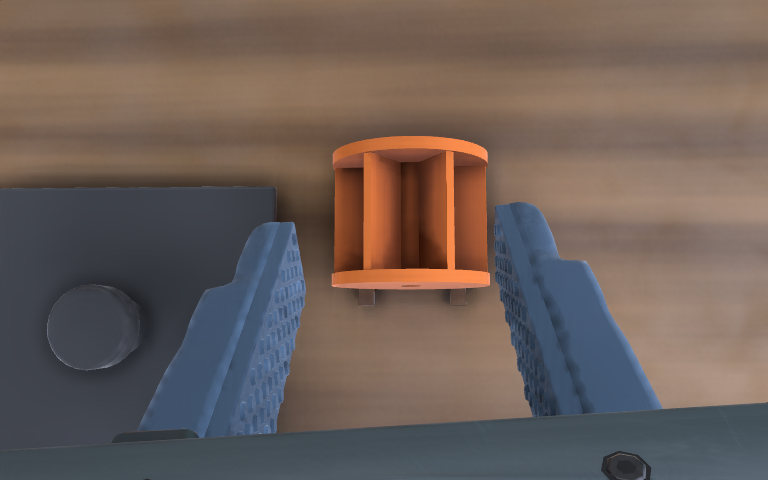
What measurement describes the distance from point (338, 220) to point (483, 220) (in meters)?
0.052

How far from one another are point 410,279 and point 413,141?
0.045 meters

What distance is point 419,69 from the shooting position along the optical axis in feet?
0.913

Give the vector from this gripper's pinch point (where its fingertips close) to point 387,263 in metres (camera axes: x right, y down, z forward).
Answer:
(-0.002, 0.006, 0.061)

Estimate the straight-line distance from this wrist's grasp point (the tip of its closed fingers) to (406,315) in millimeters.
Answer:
107

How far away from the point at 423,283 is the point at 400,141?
4.7cm

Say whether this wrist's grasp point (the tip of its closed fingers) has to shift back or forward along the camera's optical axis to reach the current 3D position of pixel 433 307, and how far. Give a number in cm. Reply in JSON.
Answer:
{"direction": "forward", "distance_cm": 10.3}

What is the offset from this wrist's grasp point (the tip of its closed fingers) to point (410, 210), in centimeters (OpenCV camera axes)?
(0.6, -1.2, 7.0)

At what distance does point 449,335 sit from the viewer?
0.869ft

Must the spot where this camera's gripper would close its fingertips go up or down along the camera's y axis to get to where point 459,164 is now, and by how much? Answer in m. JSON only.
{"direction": "up", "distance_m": 0.029}

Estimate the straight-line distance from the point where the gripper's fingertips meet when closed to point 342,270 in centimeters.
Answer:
7.9

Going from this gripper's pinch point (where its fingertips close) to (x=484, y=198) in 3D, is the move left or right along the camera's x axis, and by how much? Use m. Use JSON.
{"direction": "right", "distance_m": 0.033}

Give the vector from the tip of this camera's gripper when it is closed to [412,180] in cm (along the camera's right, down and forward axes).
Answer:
(0.7, -2.3, 7.1)

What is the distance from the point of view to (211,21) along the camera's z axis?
286 mm

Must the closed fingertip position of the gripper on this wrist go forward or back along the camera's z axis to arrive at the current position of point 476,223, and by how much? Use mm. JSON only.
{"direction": "forward", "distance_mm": 75}

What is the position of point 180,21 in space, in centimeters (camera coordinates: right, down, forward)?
(-8.7, -9.3, 28.7)

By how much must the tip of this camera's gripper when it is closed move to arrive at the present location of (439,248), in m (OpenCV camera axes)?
(0.015, 0.001, 0.056)

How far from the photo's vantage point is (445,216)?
218mm

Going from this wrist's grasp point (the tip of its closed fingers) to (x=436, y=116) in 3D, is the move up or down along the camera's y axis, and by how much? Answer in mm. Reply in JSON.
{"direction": "up", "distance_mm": 53}

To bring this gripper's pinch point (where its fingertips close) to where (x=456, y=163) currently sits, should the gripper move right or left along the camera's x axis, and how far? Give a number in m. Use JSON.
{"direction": "right", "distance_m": 0.022}
